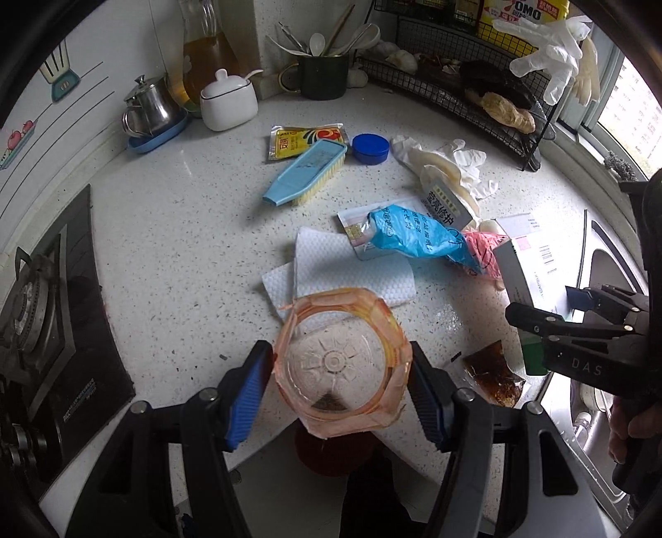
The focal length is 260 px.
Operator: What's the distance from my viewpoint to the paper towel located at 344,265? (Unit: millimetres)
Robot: Somewhere near 203mm.
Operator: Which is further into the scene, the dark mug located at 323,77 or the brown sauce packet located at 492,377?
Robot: It would be the dark mug.
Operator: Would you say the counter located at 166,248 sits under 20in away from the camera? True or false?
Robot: true
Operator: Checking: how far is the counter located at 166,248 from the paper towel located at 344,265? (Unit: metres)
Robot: I get 0.187m.
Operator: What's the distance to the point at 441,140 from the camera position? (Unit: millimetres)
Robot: Somewhere near 318mm.
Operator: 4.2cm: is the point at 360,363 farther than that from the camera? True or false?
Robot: true
